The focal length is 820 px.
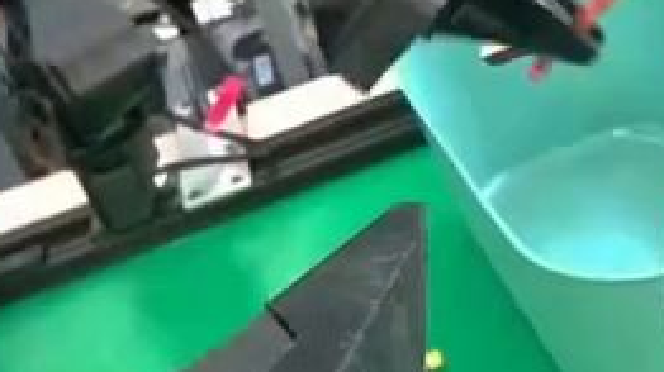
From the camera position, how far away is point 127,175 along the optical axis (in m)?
0.600

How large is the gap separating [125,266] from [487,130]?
27.1cm

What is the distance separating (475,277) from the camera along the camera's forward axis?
478 millimetres

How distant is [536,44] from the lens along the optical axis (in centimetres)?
35.6

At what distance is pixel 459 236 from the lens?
51.4cm

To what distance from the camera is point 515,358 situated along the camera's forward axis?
0.418 meters

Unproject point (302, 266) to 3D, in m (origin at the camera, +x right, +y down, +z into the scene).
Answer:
(-0.016, 0.051, 0.546)

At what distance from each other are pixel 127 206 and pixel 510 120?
27.4cm

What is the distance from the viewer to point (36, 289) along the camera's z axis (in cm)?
62.3

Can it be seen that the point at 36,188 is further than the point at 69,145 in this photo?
Yes

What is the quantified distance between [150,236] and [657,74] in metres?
0.368

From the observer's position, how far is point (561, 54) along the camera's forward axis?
36.0 centimetres

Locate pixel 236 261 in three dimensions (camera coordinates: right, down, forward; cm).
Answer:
(-5.9, 4.9, 57.3)

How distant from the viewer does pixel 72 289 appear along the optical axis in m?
0.610

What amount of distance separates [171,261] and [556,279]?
36.4 centimetres

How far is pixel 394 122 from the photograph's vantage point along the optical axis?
0.641m

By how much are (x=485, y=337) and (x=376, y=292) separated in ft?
1.220

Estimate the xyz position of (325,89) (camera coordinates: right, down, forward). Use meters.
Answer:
(-0.003, -0.085, 0.732)
